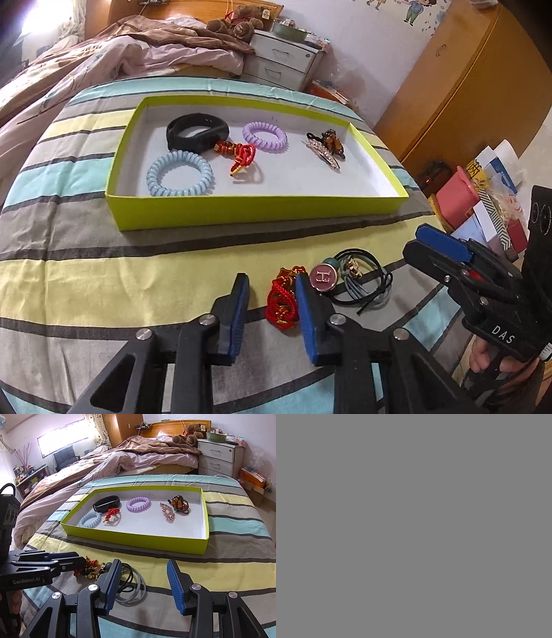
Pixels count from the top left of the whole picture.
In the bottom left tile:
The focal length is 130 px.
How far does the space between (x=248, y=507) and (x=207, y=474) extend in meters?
1.102

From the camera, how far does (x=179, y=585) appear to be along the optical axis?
0.077 m

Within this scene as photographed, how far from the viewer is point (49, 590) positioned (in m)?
0.159

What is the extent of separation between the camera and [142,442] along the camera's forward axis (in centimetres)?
159.4

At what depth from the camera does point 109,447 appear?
2.403m

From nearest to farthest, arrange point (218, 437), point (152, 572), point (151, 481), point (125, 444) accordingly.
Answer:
point (152, 572) < point (151, 481) < point (218, 437) < point (125, 444)

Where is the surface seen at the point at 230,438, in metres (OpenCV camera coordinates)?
(0.870, -0.858, 0.755)

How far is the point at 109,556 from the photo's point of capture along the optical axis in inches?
7.75

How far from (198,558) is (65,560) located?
0.607ft

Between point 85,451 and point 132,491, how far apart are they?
9.486ft

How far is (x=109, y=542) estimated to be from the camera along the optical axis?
0.218 meters

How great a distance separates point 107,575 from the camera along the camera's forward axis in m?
0.092

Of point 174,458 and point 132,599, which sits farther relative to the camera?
point 174,458

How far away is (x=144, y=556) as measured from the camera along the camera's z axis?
0.185 metres

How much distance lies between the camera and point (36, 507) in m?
0.573

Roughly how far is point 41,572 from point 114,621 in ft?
0.323

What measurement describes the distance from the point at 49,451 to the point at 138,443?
201.5cm

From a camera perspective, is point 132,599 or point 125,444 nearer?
point 132,599

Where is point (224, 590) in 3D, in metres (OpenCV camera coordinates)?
(0.107, 0.080, 0.116)

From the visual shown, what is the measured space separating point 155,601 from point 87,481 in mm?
737

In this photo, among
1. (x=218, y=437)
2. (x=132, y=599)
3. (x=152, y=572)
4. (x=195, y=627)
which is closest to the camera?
(x=195, y=627)

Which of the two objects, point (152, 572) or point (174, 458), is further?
point (174, 458)

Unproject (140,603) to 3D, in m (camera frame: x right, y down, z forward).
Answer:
(0.002, 0.092, 0.132)
